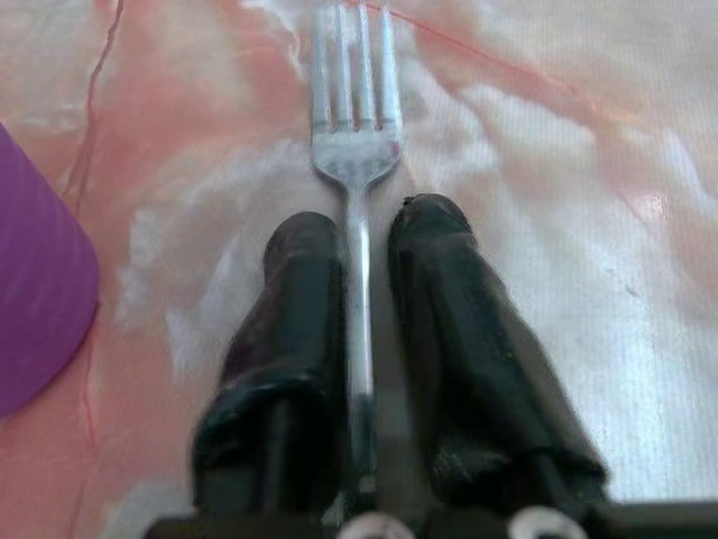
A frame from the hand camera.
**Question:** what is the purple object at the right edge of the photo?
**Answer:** the purple object is actually at the left edge, and it looks like a rounded piece of something like a cup.

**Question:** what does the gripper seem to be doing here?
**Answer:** picking up or holding a fork

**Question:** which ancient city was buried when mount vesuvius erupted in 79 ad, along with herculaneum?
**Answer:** pompeii

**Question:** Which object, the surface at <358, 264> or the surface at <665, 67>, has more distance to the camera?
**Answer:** surface at <665, 67>

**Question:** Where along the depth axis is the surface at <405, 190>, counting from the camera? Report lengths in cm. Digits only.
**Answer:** 11.5

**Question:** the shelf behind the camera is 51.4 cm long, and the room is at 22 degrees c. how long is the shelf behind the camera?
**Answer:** the shelf is 51.4 cm long.

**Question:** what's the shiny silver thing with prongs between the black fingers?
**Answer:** it's a metal fork.

